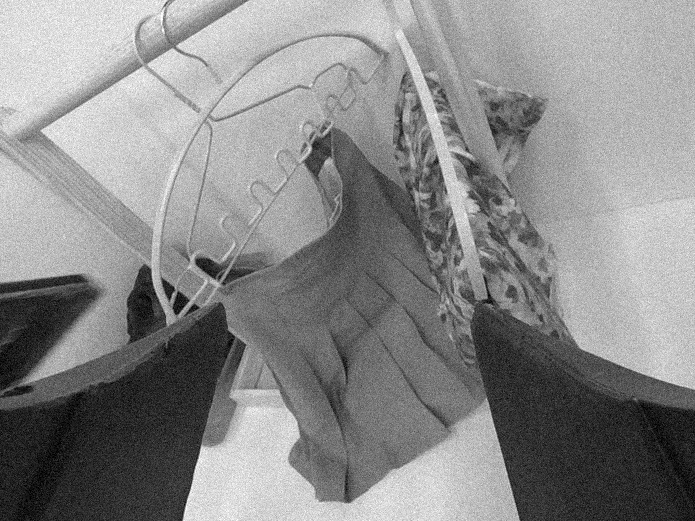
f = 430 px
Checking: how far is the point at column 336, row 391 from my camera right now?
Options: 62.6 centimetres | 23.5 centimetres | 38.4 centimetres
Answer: 62.6 centimetres
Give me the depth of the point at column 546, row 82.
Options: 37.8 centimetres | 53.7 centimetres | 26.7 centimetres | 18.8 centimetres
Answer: 53.7 centimetres
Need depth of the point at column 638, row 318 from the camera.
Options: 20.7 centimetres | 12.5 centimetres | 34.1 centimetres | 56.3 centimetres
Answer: 56.3 centimetres
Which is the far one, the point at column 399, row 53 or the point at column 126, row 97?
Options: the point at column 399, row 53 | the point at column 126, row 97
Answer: the point at column 126, row 97
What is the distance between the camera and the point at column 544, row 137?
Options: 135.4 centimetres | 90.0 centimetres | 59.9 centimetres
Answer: 59.9 centimetres
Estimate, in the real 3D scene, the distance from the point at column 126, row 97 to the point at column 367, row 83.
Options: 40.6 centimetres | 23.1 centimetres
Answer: 40.6 centimetres
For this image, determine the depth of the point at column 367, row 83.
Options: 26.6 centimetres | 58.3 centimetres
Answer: 58.3 centimetres
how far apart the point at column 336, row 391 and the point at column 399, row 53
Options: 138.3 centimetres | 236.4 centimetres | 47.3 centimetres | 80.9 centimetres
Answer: 47.3 centimetres
